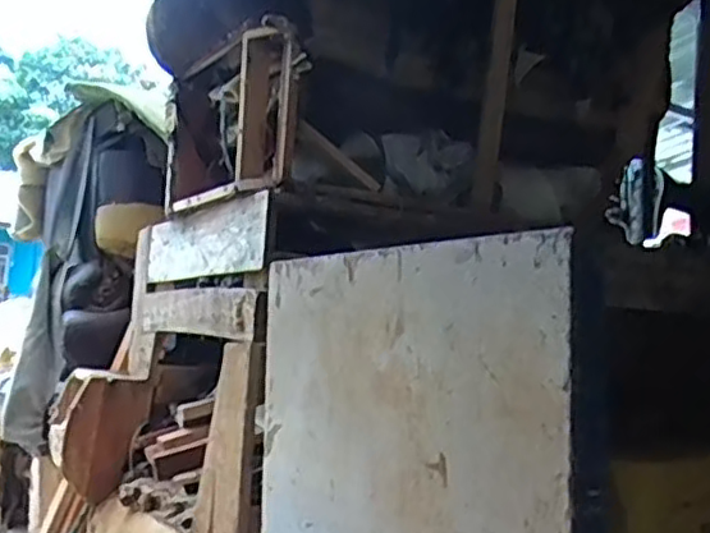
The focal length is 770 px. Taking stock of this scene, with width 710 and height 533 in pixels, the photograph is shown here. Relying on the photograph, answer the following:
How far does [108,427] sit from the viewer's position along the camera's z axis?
176.3 centimetres

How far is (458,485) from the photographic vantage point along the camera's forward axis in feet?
2.78

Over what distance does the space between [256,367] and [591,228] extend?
0.94 metres

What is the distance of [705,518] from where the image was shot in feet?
3.02

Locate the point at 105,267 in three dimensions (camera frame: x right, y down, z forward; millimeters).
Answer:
(-691, 4, 2137)

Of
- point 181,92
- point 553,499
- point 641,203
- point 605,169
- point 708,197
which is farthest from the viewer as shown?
point 605,169

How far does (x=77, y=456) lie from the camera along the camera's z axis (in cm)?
174.2

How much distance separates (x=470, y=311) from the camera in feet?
2.82

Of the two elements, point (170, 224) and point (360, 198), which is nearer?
point (360, 198)

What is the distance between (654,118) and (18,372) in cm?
179.4

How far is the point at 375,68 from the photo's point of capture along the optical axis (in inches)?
60.25

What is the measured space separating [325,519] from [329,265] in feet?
1.14

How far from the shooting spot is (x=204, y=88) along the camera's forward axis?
5.261 feet

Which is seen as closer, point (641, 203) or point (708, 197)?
point (641, 203)

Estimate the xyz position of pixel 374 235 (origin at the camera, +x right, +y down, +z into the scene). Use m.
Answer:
(0.036, -0.058, 1.475)

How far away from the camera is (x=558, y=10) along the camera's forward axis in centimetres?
169.4

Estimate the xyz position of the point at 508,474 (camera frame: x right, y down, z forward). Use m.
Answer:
(0.157, 0.213, 0.794)

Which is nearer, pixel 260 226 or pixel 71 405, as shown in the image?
pixel 260 226

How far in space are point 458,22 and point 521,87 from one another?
220 millimetres

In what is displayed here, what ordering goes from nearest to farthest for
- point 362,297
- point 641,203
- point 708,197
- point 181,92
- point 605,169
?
point 362,297
point 641,203
point 708,197
point 181,92
point 605,169

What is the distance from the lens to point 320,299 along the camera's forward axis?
1.09 m

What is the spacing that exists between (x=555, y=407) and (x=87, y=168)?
5.761 ft

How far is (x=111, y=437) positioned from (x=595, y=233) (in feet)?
3.98
